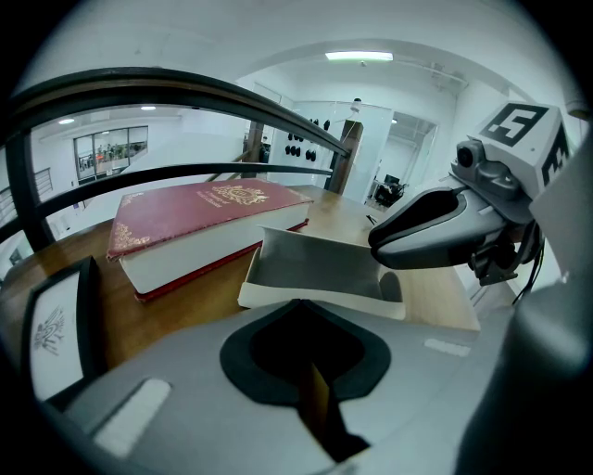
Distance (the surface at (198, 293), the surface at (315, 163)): 143.2 inches
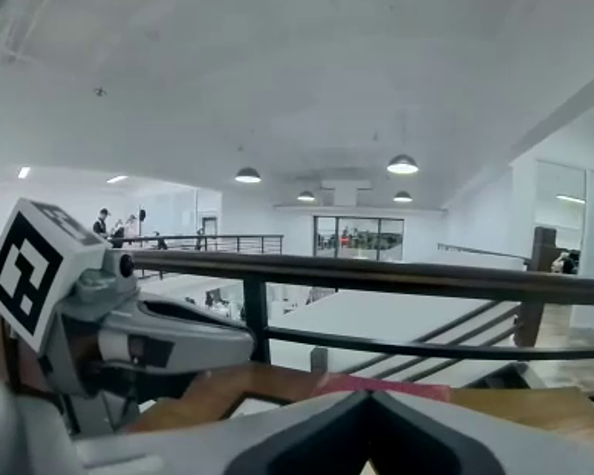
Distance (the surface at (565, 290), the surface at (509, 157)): 104.2 inches
